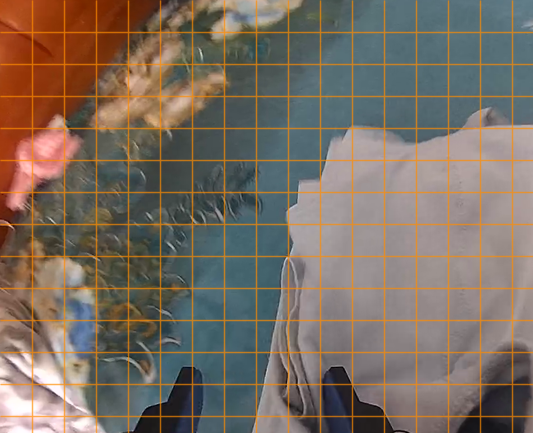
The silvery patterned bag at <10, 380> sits 31 centimetres from the camera.
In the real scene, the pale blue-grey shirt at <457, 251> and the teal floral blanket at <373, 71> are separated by 20 centimetres, point to point.
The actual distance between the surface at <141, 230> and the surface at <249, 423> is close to 22 centimetres.
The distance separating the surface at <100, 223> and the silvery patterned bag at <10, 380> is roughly 23 centimetres.
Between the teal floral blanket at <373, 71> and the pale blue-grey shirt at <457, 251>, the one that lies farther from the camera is the teal floral blanket.
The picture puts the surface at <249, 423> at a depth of 20 centimetres.
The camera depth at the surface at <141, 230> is 34 centimetres.
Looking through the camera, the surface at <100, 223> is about 39 centimetres away.
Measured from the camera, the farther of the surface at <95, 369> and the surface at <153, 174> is the surface at <153, 174>.
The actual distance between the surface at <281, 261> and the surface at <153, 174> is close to 21 centimetres.
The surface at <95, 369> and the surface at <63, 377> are 9 centimetres apart.
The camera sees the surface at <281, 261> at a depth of 24 centimetres.
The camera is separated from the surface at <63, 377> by 33 centimetres.
